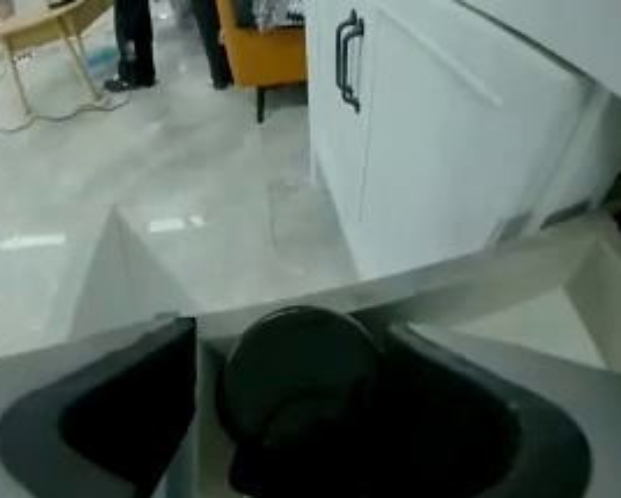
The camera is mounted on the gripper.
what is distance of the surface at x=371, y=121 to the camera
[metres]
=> 0.388 m or so.
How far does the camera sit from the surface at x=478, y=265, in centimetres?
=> Somewhere near 16.7 cm.
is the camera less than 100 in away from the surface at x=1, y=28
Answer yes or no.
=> yes
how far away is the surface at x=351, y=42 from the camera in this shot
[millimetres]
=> Estimated at 379 mm.
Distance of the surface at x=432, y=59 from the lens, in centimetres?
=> Approximately 21.8 cm.
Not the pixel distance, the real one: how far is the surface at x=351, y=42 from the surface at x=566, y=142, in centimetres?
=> About 32.5 cm, straight-line.
